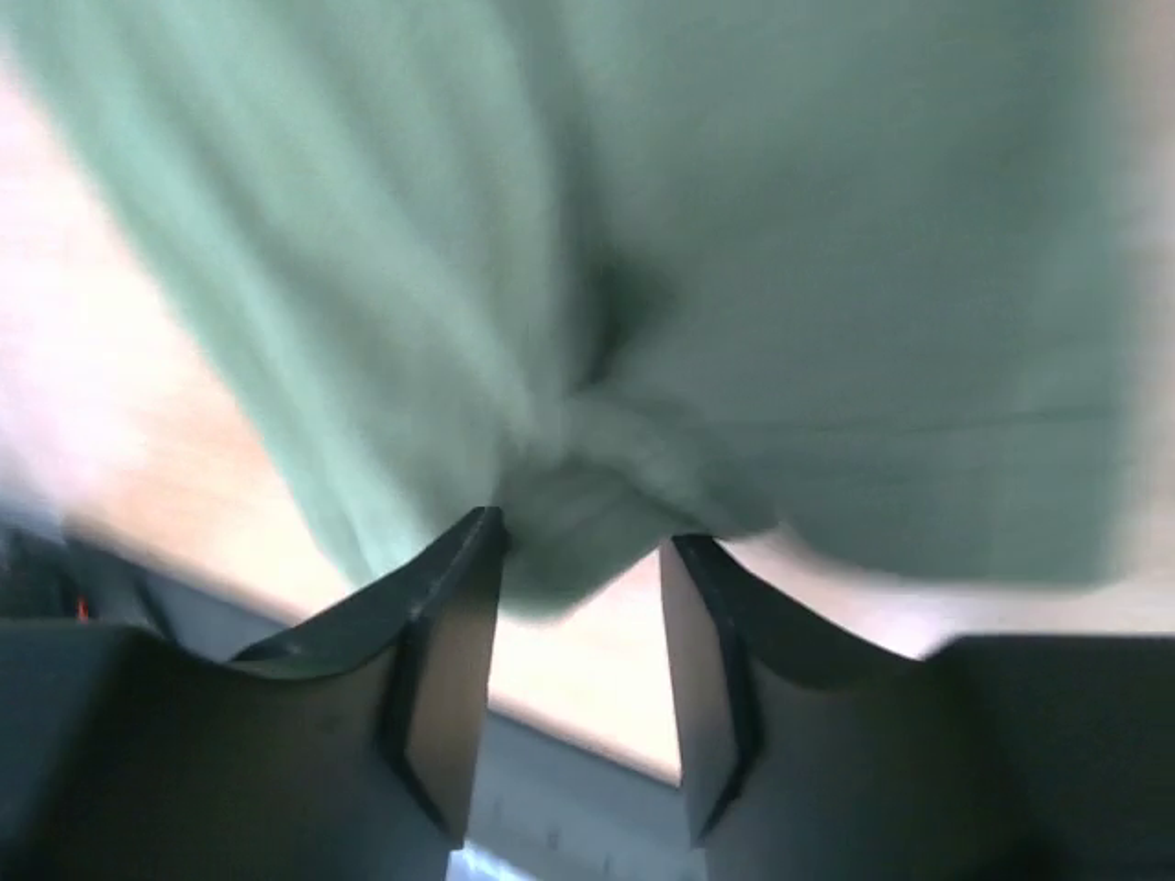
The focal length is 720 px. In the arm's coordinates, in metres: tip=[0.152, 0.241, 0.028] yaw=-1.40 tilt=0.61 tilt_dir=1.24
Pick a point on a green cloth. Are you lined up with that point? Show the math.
Green cloth: at (630, 274)
Where the gripper would land, going straight down: (577, 526)
Gap right in the image ≈ 0.004 m
Gap up in the image ≈ 0.051 m
Image right, in the arm's axes = (cos(yaw), sin(yaw)) = (cos(-1.40), sin(-1.40)) = (0.170, -0.985)
Image up, in the arm's axes = (-sin(yaw), cos(yaw)) = (0.985, 0.170)
Move = gap right × image right + gap up × image up = 0.004 × (0.170, -0.985) + 0.051 × (0.985, 0.170) = (0.051, 0.005) m
Target = tip + move = (0.152, 0.241) + (0.051, 0.005) = (0.203, 0.246) m
Length of the move = √(0.051² + 0.005²) = 0.051 m
Lined up (within 0.02 m)? 0.051 ≥ 0.02, so no
